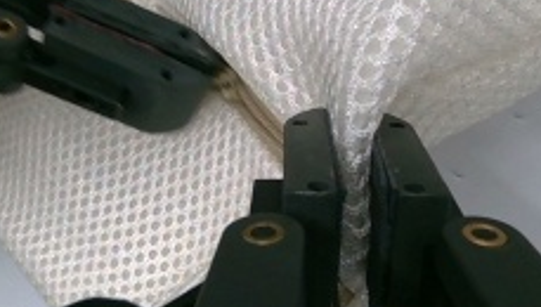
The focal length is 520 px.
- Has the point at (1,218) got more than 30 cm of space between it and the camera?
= No.
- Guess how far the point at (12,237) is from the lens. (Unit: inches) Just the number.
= 6.1
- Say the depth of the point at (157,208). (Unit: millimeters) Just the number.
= 136
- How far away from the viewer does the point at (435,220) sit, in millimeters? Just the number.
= 75
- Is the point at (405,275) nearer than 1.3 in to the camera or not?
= No.
